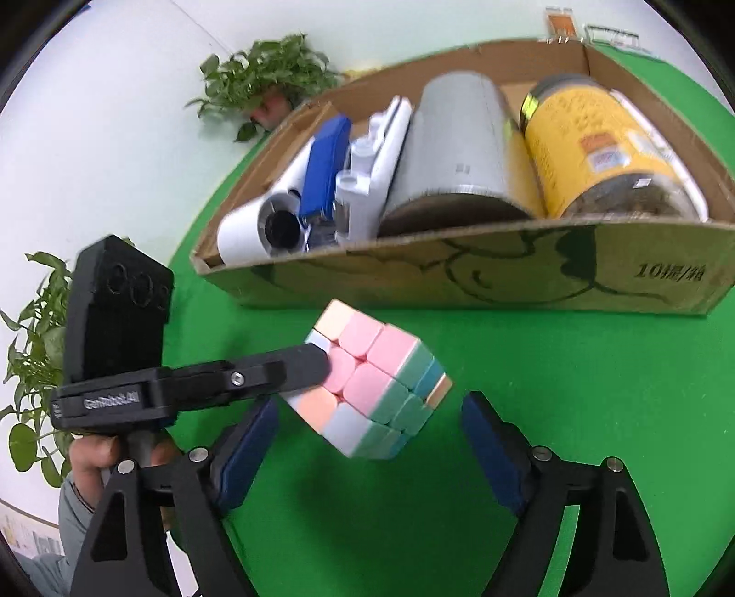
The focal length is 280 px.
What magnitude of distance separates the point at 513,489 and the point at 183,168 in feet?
3.17

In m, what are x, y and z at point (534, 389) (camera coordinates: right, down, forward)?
(0.084, 0.038, 0.122)

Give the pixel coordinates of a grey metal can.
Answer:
[460,147]

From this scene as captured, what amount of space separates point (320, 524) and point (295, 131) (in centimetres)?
42.8

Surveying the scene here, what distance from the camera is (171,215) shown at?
0.64 meters

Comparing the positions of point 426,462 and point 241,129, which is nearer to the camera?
point 426,462

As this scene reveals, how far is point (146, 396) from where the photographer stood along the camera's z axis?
0.08 m

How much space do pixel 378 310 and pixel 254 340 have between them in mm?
131

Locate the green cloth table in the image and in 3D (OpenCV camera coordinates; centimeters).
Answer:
(551, 391), at (9.3, 3.8, 11.7)

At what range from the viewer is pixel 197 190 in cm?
69.2

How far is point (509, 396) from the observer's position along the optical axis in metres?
0.13

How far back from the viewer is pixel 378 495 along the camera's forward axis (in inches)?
5.40

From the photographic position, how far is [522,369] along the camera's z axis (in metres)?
0.13

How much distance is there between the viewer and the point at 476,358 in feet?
0.48

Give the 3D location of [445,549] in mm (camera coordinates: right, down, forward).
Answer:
(41, 123, 106)

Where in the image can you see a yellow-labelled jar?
(602, 152)

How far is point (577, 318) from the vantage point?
124 millimetres

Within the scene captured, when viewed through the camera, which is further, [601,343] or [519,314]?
[519,314]

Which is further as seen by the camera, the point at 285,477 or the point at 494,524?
the point at 285,477

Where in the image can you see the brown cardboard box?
(460, 280)

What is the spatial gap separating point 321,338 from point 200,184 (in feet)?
2.85
